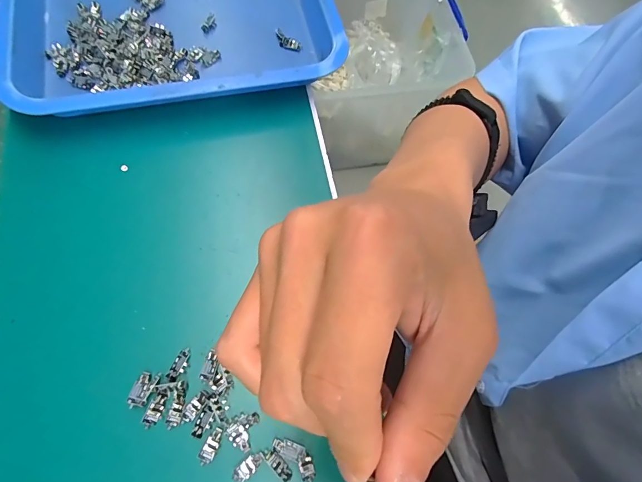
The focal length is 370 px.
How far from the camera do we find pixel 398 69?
43.48 inches

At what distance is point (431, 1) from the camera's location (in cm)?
105.7

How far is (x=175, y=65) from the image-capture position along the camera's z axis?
0.40 metres

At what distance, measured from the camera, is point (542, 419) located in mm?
312

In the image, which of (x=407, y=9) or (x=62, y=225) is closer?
(x=62, y=225)

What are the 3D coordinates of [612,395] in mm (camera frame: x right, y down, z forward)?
(176, 93, 226)

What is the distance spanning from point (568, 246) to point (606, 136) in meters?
0.08

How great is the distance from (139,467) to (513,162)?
0.41 m

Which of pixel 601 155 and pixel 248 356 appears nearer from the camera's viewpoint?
pixel 248 356

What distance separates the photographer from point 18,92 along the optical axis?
34.0cm

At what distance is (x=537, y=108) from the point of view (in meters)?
0.28

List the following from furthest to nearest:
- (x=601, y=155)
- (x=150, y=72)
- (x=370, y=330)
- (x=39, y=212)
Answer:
1. (x=150, y=72)
2. (x=39, y=212)
3. (x=601, y=155)
4. (x=370, y=330)

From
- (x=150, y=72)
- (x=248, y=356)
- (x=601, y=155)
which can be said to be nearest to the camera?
(x=248, y=356)

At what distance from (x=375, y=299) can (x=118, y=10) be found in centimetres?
49.2

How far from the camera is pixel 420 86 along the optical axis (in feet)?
2.93

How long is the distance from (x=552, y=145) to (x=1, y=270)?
1.472 ft

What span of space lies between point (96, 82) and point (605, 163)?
1.479 ft

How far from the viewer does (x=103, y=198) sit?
14.17 inches

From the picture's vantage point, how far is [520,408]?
0.33 meters

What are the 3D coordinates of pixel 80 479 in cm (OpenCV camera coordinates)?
(-18.9, 18.7, 29.4)

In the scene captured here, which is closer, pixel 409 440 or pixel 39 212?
pixel 409 440

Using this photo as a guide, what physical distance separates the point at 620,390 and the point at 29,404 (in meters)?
0.42

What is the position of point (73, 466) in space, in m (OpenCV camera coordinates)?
(-0.195, 0.177, 0.295)
